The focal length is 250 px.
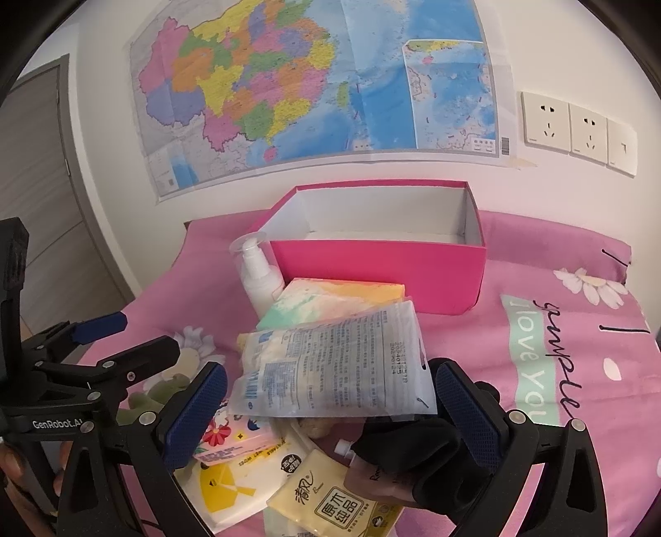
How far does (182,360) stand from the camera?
276 millimetres

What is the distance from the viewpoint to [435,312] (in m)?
0.27

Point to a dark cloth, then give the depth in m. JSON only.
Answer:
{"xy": [417, 455], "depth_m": 0.108}

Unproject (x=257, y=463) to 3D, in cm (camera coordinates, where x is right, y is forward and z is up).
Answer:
(-5.7, 15.8, -13.3)

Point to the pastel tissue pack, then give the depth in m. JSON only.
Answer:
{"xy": [343, 300], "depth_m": 0.232}

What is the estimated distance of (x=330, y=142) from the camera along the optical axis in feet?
1.24

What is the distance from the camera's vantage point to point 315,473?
0.13 metres

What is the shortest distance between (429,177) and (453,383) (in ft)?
1.18

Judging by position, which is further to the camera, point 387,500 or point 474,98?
point 474,98

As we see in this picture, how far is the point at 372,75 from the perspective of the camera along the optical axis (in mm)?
278

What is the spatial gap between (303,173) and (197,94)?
338mm

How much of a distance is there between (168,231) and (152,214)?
0.11 metres

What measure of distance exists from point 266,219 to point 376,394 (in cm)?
28.6

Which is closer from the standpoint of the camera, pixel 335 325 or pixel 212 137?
pixel 335 325

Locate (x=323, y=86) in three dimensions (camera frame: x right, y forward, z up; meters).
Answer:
(-0.015, 0.313, 0.331)

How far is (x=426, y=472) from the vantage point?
0.10 m

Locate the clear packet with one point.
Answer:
[335, 368]

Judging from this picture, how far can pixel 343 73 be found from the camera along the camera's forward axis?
28.9 cm

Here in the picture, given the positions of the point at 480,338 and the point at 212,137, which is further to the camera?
the point at 212,137

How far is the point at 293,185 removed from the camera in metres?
0.46
